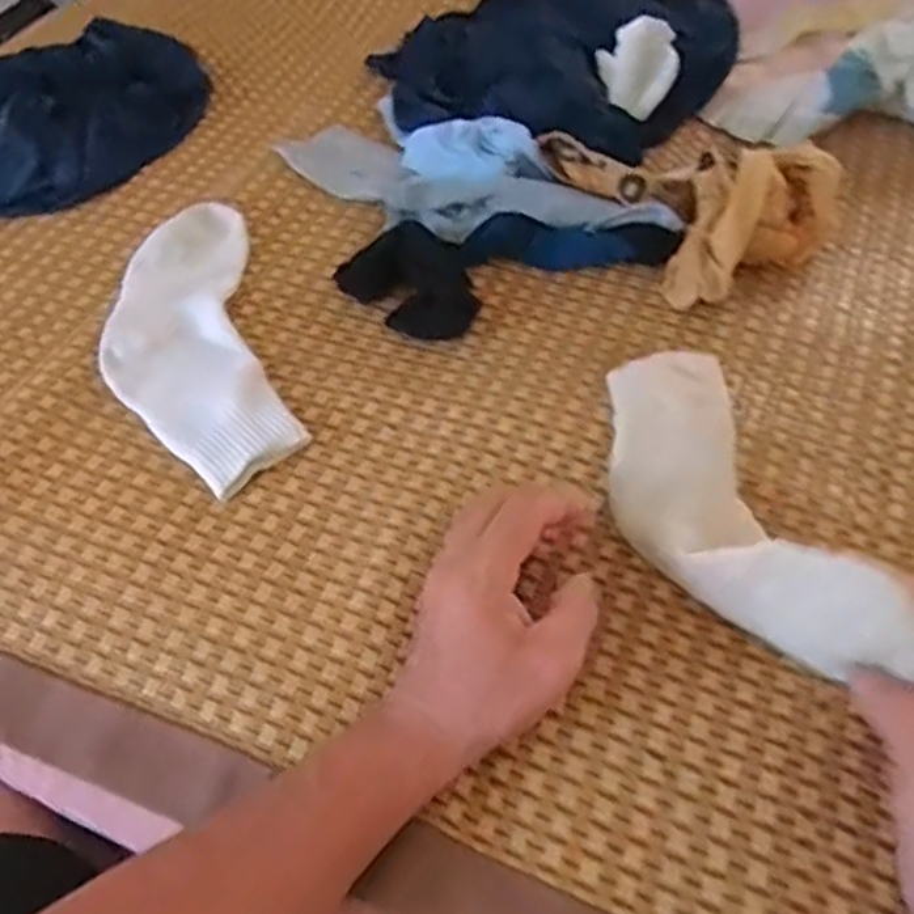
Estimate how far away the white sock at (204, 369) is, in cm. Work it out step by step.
Opposite edges: (154, 229), (233, 496)
True size: about 19.9 cm
Size in the image = sqrt((233 - 154)^2 + (496 - 229)^2) = 278 px
Focal length: about 830 px
Distance from the camera = focal length * true size / size in the image = 830 * 19.9 / 278 = 59.4 cm
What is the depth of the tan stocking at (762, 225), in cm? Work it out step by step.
Opposite edges: (666, 301), (839, 163)
True size: about 16.5 cm
Size in the image = sqrt((839 - 666)^2 + (301 - 163)^2) = 221 px
Distance from the camera = focal length * true size / size in the image = 830 * 16.5 / 221 = 62.0 cm
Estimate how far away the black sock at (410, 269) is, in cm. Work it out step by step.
Opposite edges: (363, 247), (470, 328)
True size: about 10.0 cm
Size in the image = sqrt((470 - 363)^2 + (328 - 247)^2) = 134 px
Distance from the camera = focal length * true size / size in the image = 830 * 10.0 / 134 = 61.9 cm
